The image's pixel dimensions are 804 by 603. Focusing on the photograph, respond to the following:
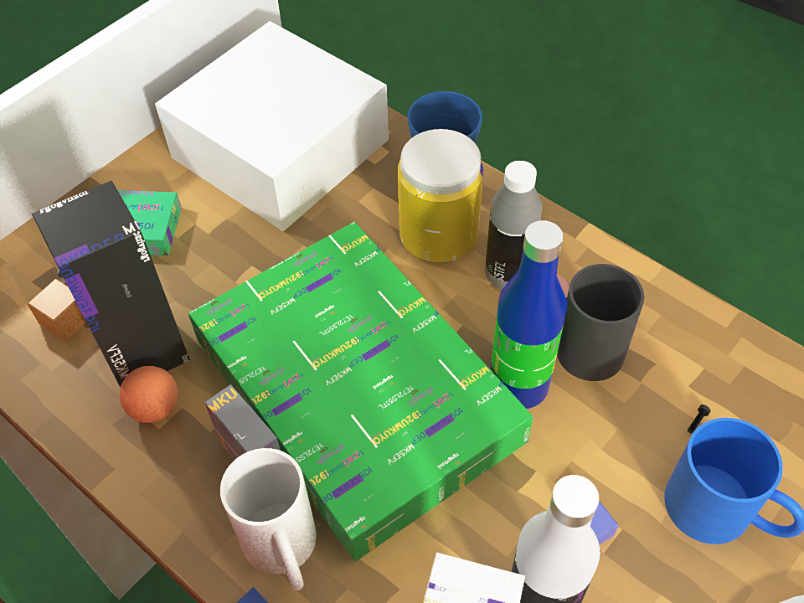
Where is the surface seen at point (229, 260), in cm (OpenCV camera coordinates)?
(-19.1, -4.6, 102.9)

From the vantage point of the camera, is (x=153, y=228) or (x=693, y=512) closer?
(x=693, y=512)

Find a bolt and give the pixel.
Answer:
(698,418)

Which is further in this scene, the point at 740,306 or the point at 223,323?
the point at 740,306

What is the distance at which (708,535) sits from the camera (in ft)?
2.682

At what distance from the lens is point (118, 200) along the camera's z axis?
80.6cm

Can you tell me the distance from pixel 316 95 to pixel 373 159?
10.8cm

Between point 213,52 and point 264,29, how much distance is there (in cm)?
8.0

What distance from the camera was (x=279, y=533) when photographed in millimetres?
744

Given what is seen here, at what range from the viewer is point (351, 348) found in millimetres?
896

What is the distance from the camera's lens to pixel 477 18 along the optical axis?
2718 millimetres

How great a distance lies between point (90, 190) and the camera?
0.814 m

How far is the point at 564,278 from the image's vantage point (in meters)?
1.006

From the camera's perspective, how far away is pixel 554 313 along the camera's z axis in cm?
79.7

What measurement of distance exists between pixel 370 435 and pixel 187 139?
0.431m

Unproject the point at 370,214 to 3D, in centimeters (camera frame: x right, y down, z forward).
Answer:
(-3.6, -9.9, 106.4)

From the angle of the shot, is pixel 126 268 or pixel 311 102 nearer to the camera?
pixel 126 268

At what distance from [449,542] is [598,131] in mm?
1794
